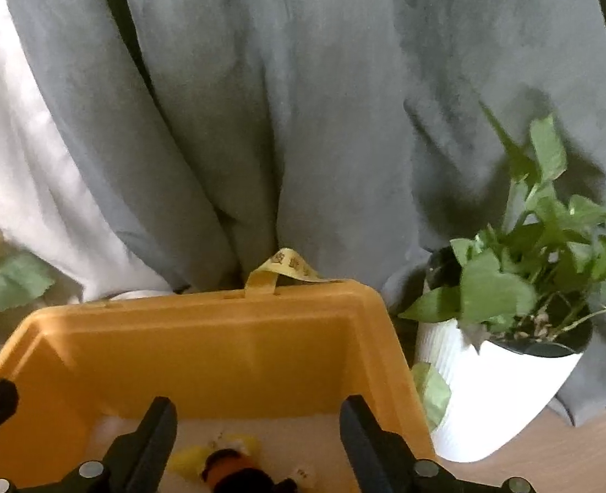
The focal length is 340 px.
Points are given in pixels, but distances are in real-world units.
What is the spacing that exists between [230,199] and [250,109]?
0.273 ft

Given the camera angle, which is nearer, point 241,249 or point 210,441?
point 210,441

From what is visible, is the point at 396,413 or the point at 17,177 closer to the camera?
the point at 396,413

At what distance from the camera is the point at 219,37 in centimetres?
22.0

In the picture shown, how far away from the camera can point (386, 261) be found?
0.303 m

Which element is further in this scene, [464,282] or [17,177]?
[17,177]

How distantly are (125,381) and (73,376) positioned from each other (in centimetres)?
5.6

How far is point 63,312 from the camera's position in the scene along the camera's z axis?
0.736 feet

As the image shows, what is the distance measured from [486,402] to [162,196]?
0.959ft

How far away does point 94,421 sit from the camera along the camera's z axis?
0.848 feet

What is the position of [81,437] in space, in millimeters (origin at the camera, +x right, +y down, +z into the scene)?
(-208, 174, 232)

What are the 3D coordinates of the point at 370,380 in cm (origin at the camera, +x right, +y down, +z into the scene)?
(4.0, 7.3, 17.7)

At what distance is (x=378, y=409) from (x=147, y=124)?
0.815 ft

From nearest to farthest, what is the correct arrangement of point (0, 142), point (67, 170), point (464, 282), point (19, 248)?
1. point (464, 282)
2. point (0, 142)
3. point (19, 248)
4. point (67, 170)

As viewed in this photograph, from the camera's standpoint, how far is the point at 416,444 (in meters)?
0.126

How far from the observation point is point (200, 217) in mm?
291

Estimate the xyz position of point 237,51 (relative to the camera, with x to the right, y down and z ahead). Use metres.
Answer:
(-0.044, -0.156, 0.233)

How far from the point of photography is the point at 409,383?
0.157 m

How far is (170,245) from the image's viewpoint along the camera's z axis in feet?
0.987

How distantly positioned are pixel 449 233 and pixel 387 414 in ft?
0.820

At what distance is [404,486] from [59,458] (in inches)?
11.52

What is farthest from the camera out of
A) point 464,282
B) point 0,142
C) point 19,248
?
point 19,248

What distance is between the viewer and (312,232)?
0.283 metres
